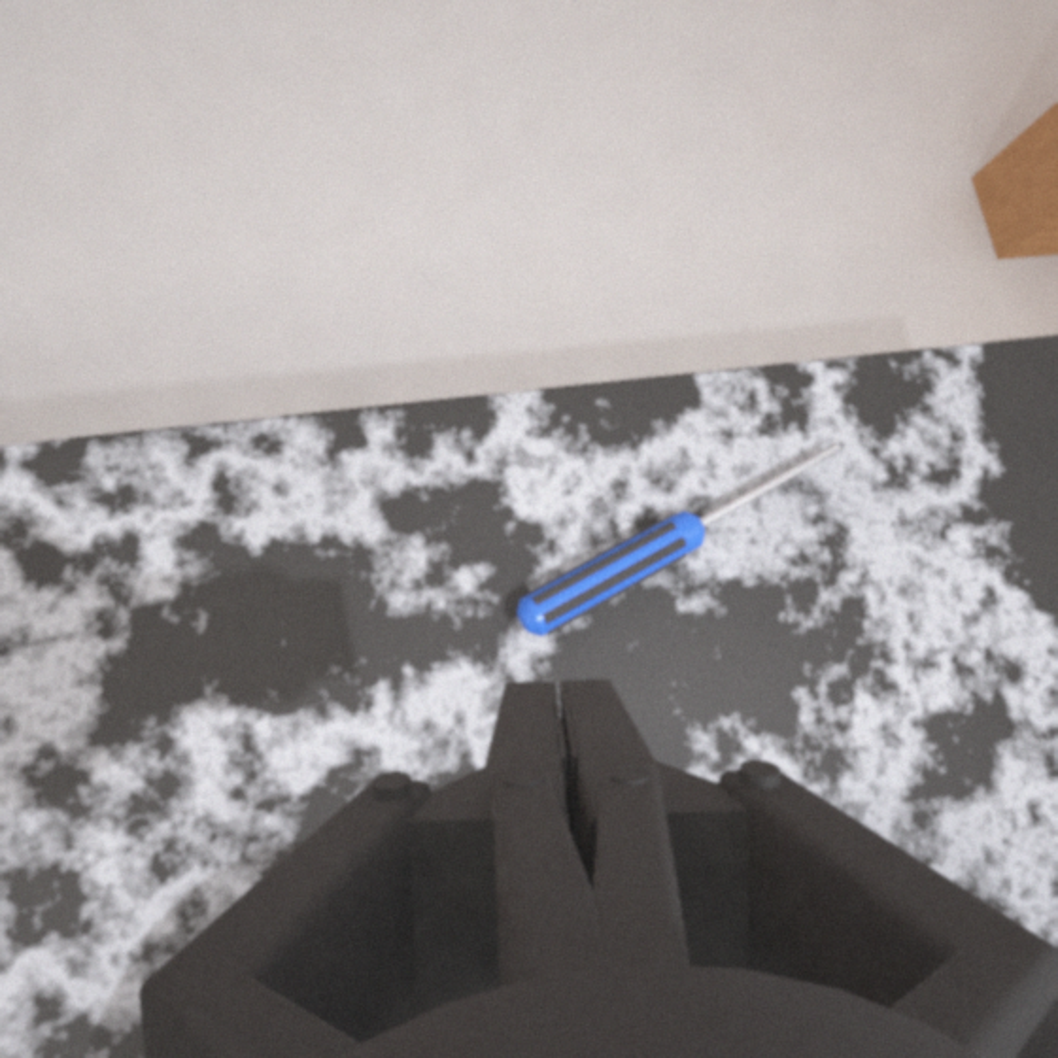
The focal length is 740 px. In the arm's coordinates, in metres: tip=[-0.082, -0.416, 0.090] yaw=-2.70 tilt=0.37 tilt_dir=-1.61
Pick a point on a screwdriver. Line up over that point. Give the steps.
Screwdriver: at (633, 560)
Where the gripper would land: (486, 722)
Offset right in the picture ≈ 0.047 m
Offset up in the picture ≈ 0.048 m
Picture right, in the arm's axes = (cos(yaw), sin(yaw)) = (cos(-2.70), sin(-2.70)) = (-0.904, -0.427)
Picture up, in the arm's axes = (-sin(yaw), cos(yaw)) = (0.427, -0.904)
Move = offset right × picture right + offset up × picture up = 0.047 × (-0.904, -0.427) + 0.048 × (0.427, -0.904) = (-0.022, -0.063) m
Goal = tip + move = (-0.082, -0.416) + (-0.022, -0.063) = (-0.104, -0.479) m
Length of the move = √((-0.022)² + (-0.063)²) = 0.067 m
Lined up to begin with (within 0.02 m)? 0.067 ≥ 0.02, so no
